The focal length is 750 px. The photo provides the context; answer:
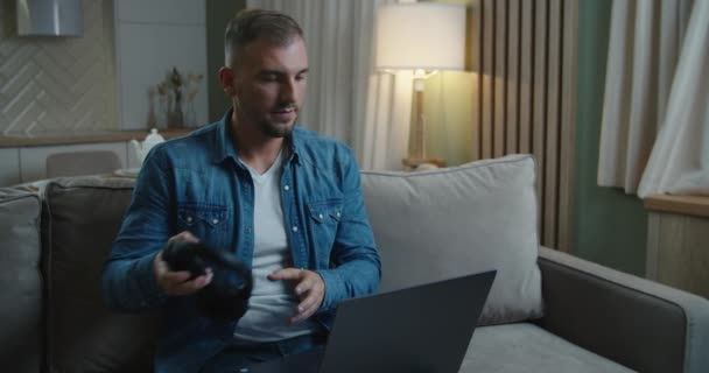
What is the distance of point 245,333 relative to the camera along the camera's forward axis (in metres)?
1.54

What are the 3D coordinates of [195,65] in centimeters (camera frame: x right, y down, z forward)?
(-115, -88, 546)

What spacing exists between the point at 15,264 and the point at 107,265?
280 millimetres

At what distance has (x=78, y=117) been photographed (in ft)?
16.6

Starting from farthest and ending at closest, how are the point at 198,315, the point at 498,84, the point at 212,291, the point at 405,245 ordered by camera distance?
the point at 498,84 → the point at 405,245 → the point at 198,315 → the point at 212,291

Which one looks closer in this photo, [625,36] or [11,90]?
[625,36]

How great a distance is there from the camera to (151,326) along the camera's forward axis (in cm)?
171

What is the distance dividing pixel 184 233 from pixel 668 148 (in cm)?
169

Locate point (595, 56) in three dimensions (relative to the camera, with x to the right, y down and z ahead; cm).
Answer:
(87, -47, 272)

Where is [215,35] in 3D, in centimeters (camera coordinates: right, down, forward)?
(-99, -108, 536)

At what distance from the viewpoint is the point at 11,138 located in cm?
430

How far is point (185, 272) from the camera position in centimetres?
118

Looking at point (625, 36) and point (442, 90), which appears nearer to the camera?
point (625, 36)

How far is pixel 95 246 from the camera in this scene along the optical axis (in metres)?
1.68

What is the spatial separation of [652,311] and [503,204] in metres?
0.46

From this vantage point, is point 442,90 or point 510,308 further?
point 442,90

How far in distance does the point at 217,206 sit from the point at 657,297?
100 cm

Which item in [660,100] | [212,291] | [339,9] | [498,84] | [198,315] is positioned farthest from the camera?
[339,9]

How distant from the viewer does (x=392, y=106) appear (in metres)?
3.59

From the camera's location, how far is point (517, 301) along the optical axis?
1.96m

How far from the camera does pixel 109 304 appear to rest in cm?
146

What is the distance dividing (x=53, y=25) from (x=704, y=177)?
3.76 meters

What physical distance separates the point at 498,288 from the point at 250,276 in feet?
2.99
